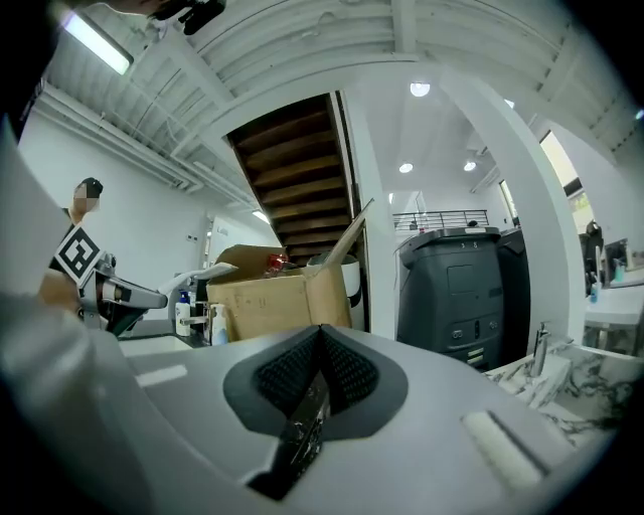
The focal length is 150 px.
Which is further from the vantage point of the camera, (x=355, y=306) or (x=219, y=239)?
(x=219, y=239)

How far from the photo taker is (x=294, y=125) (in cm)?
129.7

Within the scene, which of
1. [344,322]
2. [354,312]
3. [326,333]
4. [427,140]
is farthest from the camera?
[427,140]

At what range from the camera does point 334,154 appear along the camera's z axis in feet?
5.18

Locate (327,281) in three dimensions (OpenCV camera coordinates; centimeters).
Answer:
(1.4, 10.1, 54.3)

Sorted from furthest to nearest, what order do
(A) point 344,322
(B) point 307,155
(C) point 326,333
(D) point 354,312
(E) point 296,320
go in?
(B) point 307,155 > (D) point 354,312 > (A) point 344,322 > (E) point 296,320 > (C) point 326,333

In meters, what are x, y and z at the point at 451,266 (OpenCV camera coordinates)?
(0.594, 0.060, 0.584)

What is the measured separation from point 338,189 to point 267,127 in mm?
1112

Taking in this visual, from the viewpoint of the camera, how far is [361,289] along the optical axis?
1.42 m

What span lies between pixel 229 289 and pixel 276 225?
6.586ft

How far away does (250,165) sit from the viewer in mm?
1668

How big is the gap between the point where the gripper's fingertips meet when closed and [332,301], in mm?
464

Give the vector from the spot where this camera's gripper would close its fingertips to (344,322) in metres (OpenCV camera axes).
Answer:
(0.102, 0.259, 0.539)

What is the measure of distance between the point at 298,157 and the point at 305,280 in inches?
68.07

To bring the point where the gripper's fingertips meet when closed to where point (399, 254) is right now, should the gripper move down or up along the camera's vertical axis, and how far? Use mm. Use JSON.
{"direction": "up", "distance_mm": 42}

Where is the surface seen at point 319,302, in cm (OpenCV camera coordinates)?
(-1.2, 14.5, 43.4)

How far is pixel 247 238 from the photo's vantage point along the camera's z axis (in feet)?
10.90

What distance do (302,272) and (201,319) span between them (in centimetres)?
64.3

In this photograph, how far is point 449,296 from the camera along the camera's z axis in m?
0.56

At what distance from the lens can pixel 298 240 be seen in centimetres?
254.8

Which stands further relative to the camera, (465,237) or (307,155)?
(307,155)

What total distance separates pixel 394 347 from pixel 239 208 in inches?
137.50

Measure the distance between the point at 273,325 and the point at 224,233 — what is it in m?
2.99

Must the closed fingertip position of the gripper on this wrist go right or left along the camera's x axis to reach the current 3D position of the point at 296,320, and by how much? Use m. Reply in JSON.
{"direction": "left", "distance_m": 0.071}

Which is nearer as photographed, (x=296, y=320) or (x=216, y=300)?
(x=296, y=320)

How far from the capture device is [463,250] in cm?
57.8

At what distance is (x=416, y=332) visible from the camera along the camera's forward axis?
0.65 metres
